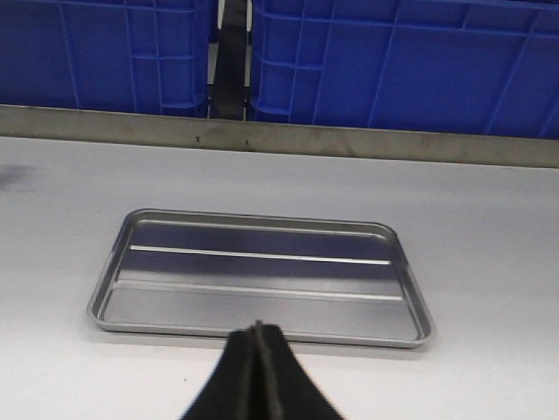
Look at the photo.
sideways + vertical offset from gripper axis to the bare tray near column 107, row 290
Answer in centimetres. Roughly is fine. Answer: left: 11 centimetres, then down: 10 centimetres
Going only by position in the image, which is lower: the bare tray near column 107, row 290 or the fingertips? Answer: the fingertips
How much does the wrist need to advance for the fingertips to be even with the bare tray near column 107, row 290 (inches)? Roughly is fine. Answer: roughly 9 inches
